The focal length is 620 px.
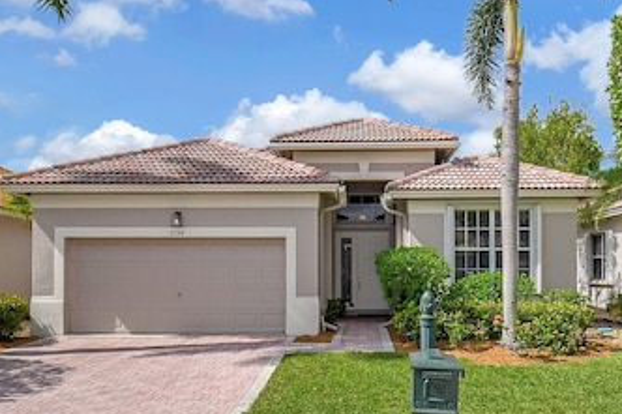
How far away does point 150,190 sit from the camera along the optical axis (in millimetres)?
14673

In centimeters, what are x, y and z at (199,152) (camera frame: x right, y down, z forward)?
(-286, -136, 1675)

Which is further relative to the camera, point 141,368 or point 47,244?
point 47,244

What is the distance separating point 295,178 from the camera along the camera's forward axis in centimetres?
1451

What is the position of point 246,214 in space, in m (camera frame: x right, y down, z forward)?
(-1.48, 0.21, 14.80)

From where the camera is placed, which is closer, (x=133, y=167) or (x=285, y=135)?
(x=133, y=167)

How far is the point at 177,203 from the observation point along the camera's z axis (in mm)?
14842

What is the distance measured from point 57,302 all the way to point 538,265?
11.6 metres

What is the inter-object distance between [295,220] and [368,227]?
4.99 m

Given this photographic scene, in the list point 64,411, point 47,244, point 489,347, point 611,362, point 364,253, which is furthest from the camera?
point 364,253

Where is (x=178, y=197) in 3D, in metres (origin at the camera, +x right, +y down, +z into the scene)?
(-3.03, -0.17, 14.85)

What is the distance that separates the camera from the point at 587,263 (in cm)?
2219

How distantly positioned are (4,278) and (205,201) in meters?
7.71

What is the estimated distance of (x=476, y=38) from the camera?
13.5 metres

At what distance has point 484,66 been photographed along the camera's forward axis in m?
13.6

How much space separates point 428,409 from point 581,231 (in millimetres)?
20918

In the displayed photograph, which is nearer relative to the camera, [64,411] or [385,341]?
[64,411]

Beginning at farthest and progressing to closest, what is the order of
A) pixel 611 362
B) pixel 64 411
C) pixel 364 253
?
pixel 364 253
pixel 611 362
pixel 64 411

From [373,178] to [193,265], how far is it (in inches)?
270

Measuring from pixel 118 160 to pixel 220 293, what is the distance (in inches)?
169

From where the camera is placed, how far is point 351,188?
782 inches

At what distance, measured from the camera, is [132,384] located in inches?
381

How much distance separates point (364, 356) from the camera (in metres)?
11.3
